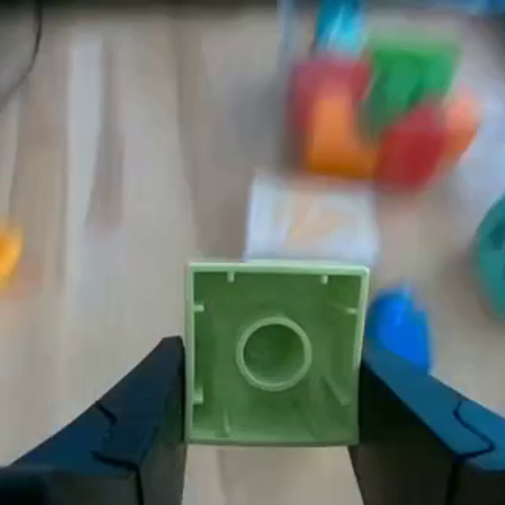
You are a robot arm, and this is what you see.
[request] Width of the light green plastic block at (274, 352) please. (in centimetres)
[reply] 3.1 cm
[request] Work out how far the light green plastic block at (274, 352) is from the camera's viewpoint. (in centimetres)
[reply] 9.2 cm
